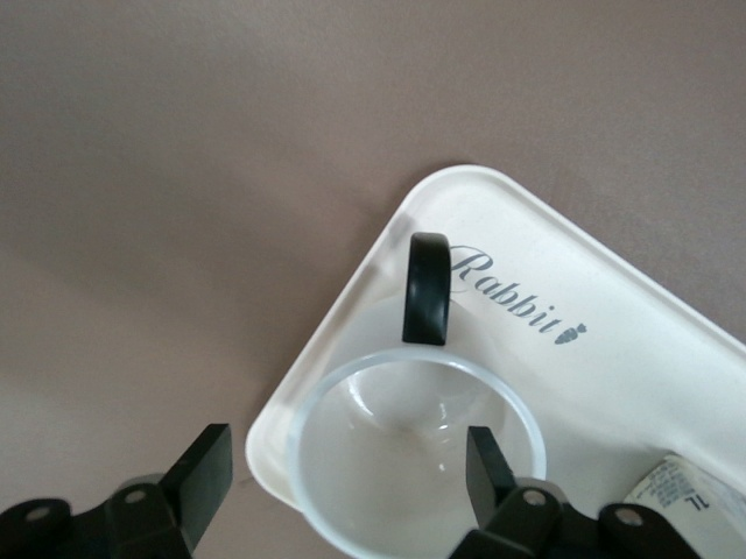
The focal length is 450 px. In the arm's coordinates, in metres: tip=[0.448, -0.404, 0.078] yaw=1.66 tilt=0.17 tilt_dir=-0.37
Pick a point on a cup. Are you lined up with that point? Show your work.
Cup: at (377, 441)
Spot straight below the gripper: (369, 363)
Offset right in the picture ≈ 0.004 m
Offset up in the picture ≈ -0.041 m
Picture right, in the arm's axes = (cos(yaw), sin(yaw)) = (cos(1.66), sin(1.66)) = (-0.089, 0.996)
Picture up, in the arm's axes = (-sin(yaw), cos(yaw)) = (-0.996, -0.089)
Move = offset right * picture right + offset up * picture up = 0.004 * (-0.089, 0.996) + (-0.041) * (-0.996, -0.089) = (0.040, 0.008) m
Target = tip + move = (0.448, -0.404) + (0.040, 0.008) = (0.488, -0.396) m
Length of the move = sqrt(0.040^2 + 0.008^2) = 0.041 m
Lined up (within 0.02 m)? 0.041 >= 0.02, so no
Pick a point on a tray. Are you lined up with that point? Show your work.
Tray: at (627, 377)
Spot straight below the gripper: (369, 363)
Offset right in the picture ≈ 0.136 m
Offset up in the picture ≈ -0.007 m
Picture right, in the arm's axes = (cos(yaw), sin(yaw)) = (cos(1.66), sin(1.66)) = (-0.089, 0.996)
Picture up, in the arm's axes = (-sin(yaw), cos(yaw)) = (-0.996, -0.089)
Move = offset right * picture right + offset up * picture up = 0.136 * (-0.089, 0.996) + (-0.007) * (-0.996, -0.089) = (-0.005, 0.136) m
Target = tip + move = (0.448, -0.404) + (-0.005, 0.136) = (0.443, -0.268) m
Length of the move = sqrt((-0.005)^2 + 0.136^2) = 0.136 m
Lined up (within 0.02 m)? 0.136 >= 0.02, so no
